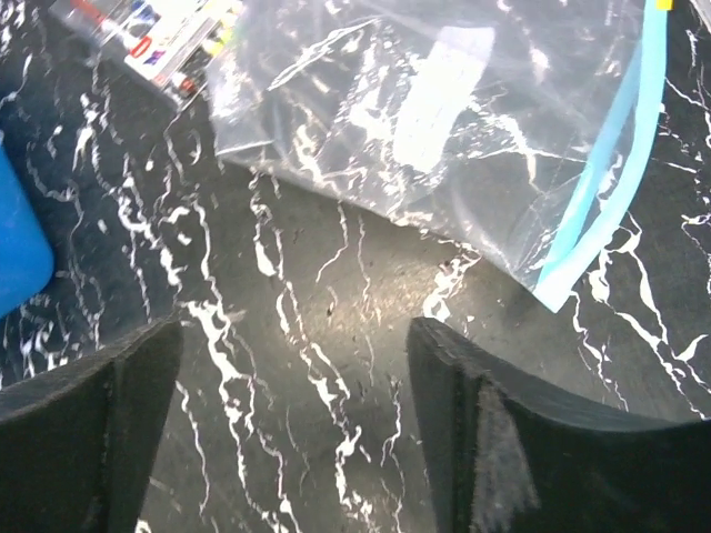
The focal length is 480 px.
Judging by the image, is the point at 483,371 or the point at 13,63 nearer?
the point at 483,371

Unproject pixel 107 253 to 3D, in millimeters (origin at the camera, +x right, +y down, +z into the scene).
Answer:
(-189, -10, 352)

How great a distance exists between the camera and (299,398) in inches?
12.74

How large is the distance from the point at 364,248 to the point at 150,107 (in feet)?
0.677

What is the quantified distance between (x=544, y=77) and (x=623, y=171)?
0.341ft

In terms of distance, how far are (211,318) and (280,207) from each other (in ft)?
0.309

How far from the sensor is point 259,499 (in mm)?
314

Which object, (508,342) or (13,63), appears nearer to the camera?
(508,342)

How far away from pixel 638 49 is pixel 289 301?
0.287 meters

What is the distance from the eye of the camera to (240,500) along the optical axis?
31.4 cm

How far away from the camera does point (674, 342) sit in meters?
0.314

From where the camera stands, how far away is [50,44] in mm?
389

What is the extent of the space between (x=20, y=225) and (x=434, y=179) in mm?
285

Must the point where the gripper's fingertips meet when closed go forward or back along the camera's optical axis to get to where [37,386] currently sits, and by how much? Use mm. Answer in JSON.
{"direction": "back", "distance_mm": 66}

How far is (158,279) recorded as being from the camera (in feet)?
1.134

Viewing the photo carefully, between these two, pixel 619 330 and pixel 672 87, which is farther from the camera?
pixel 672 87

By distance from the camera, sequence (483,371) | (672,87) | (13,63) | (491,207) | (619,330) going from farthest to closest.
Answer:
(13,63)
(672,87)
(619,330)
(491,207)
(483,371)

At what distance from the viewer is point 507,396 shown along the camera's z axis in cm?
8.5

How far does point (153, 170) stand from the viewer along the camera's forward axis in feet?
1.186

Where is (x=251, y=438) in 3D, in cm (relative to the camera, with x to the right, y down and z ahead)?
(-7.1, 11.7, 32.1)

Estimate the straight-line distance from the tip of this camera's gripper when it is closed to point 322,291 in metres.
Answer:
0.188

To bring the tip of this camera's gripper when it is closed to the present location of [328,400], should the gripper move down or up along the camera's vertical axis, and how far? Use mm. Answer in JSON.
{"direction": "down", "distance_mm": 71}

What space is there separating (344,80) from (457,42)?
84 millimetres

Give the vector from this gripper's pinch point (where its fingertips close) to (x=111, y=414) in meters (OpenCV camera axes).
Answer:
(-0.020, 0.006, -0.073)

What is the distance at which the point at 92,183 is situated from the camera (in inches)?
14.31

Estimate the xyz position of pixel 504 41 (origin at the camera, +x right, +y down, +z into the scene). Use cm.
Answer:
(10.7, -16.3, 35.7)

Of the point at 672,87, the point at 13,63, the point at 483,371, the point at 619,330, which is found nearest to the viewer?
the point at 483,371
